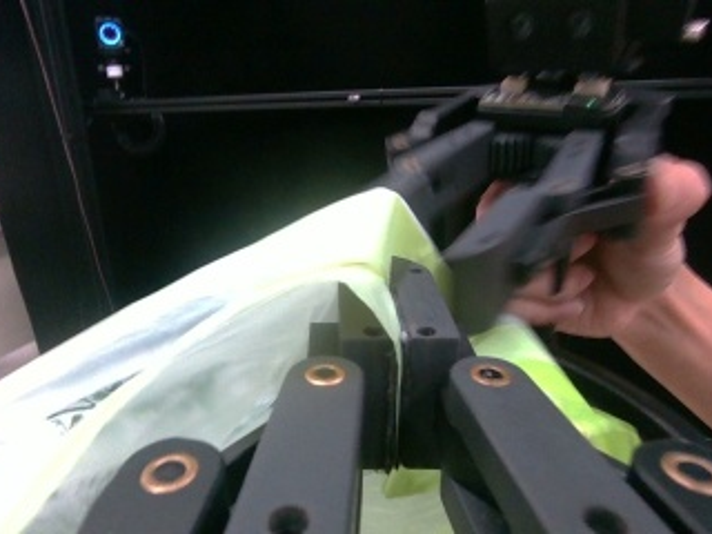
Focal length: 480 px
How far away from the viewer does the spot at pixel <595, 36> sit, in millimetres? around 158 mm
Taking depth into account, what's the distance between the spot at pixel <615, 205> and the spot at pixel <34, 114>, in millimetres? around 1531 mm
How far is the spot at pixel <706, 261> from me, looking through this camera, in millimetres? around 1122 mm
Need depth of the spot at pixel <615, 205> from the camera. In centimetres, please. around 13.6 cm
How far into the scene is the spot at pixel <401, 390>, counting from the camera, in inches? around 3.2 in
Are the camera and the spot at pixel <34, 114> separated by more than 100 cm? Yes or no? yes
